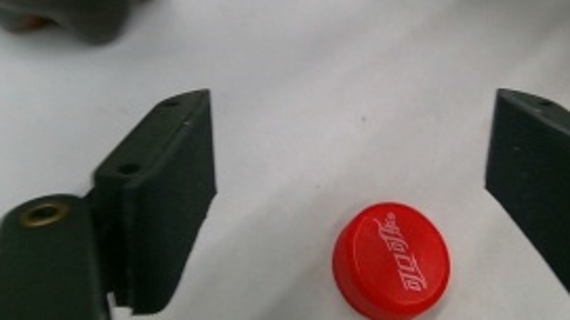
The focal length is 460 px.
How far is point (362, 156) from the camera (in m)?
0.148
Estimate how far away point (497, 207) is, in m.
0.149
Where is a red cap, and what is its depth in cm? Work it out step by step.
Position in the image: (392, 264)
Endpoints: (349, 222), (432, 305)
Size in pixels = sqrt((432 - 349)^2 + (305 - 222)^2) = 117 px
Real size ≈ 3.0 cm
Distance = focal length * real size / size in pixels = 460 * 3.0 / 117 = 11.8 cm
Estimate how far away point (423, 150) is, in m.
0.154
